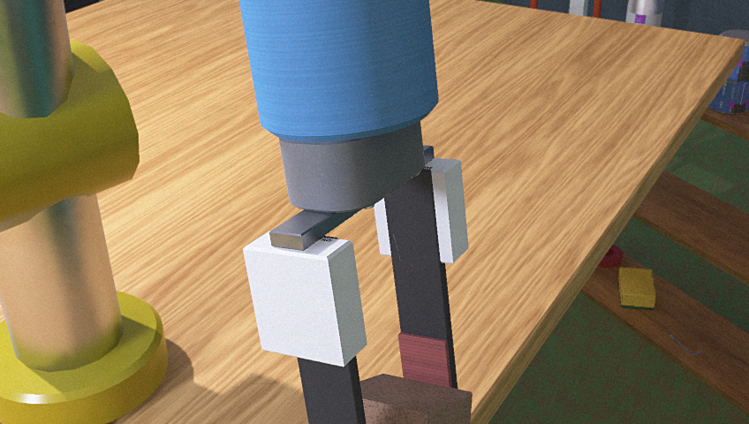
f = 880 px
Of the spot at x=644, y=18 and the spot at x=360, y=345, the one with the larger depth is the spot at x=644, y=18.
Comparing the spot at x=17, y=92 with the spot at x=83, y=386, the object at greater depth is the spot at x=83, y=386.
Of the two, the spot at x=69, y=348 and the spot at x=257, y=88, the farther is the spot at x=69, y=348.
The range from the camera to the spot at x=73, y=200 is 541 mm.
